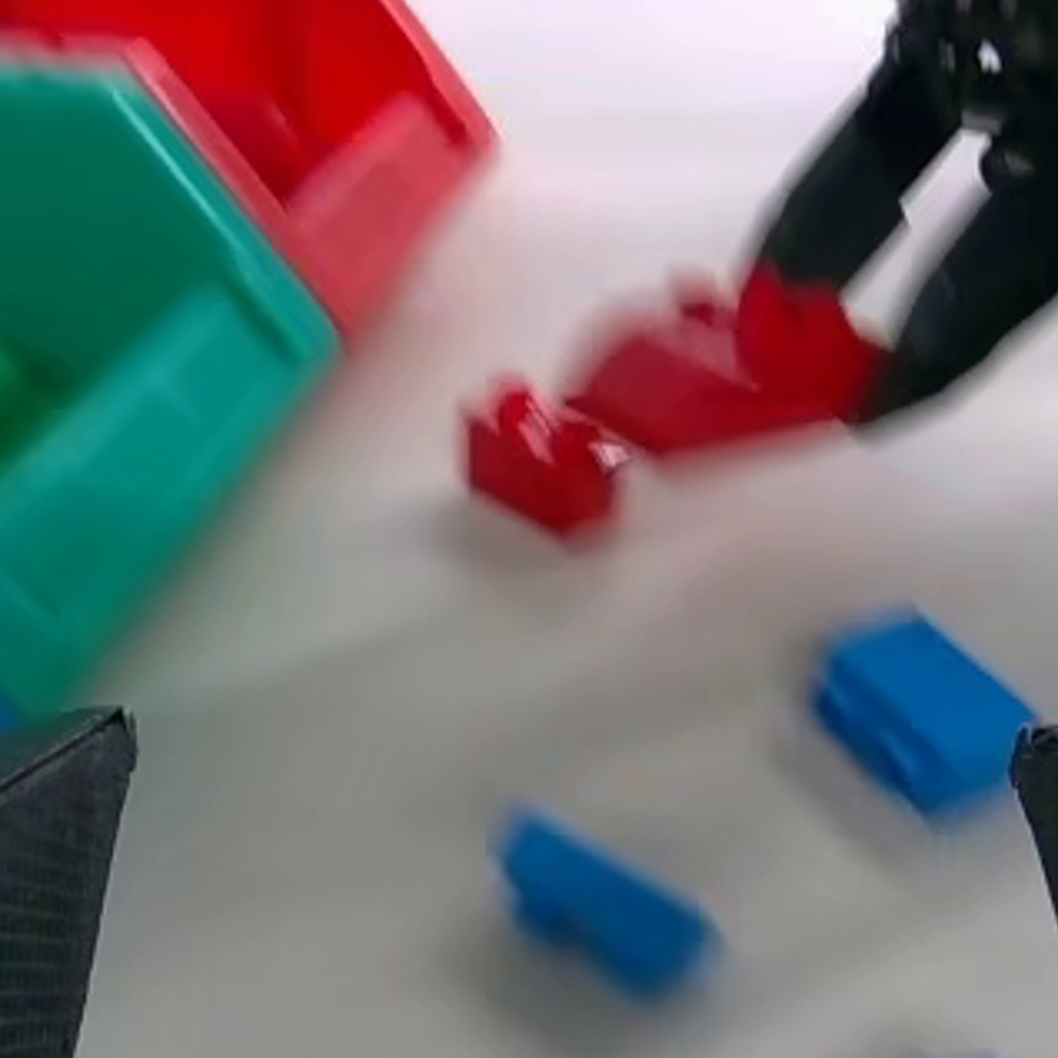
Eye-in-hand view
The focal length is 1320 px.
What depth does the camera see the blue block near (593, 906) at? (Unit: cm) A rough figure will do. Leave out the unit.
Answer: 19
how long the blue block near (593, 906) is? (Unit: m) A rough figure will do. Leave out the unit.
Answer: 0.03
